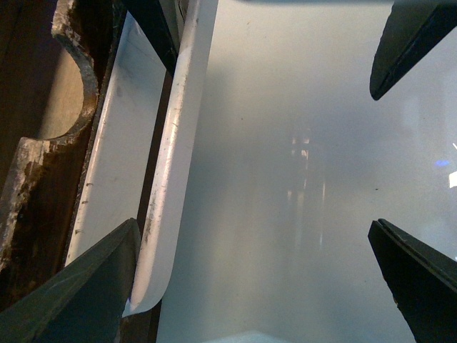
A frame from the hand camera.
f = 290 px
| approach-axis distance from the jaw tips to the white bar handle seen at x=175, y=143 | 1.0 centimeters |
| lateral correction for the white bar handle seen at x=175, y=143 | left |
